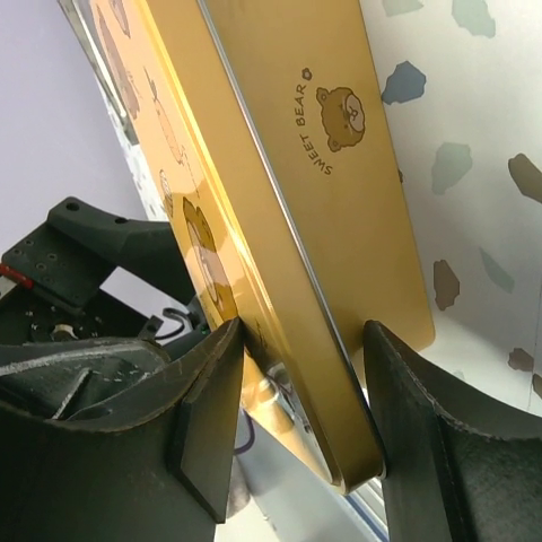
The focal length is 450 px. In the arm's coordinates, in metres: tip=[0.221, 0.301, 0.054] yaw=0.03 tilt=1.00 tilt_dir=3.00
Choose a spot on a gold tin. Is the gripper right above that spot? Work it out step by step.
Gold tin: at (244, 115)
Where the gripper would land: (409, 280)
Error right in the picture: about -0.012 m
Error up in the picture: about 0.071 m
Picture right, in the arm's axes = (cos(yaw), sin(yaw)) = (cos(0.03), sin(0.03)) = (1.000, 0.030)
Picture up, in the arm's axes = (-sin(yaw), cos(yaw)) = (-0.030, 1.000)
Move = error right * picture right + error up * picture up = -0.012 * (1.000, 0.030) + 0.071 * (-0.030, 1.000) = (-0.014, 0.071) m
Goal = tip + move = (0.221, 0.301) + (-0.014, 0.071) = (0.207, 0.372) m
Distance to move = sqrt((-0.014)^2 + 0.071^2) = 0.072 m
Lined up (within 0.02 m)? 0.072 >= 0.02, so no
